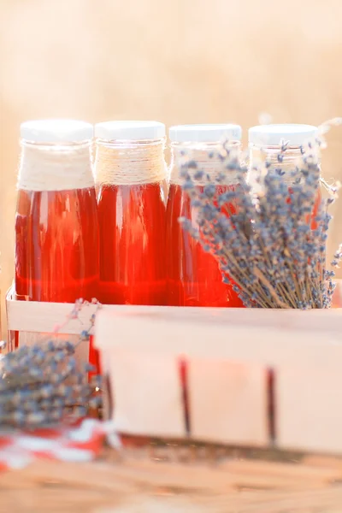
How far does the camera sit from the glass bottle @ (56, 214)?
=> 25 in.
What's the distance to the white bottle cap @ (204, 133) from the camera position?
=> 24 in.
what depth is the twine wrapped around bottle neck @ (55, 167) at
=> 25 in.
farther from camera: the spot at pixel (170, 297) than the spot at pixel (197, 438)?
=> Yes.
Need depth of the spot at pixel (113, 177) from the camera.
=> 26 in.
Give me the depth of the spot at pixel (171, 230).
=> 26 in.
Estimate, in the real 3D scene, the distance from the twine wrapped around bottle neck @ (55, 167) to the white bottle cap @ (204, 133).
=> 4 in.
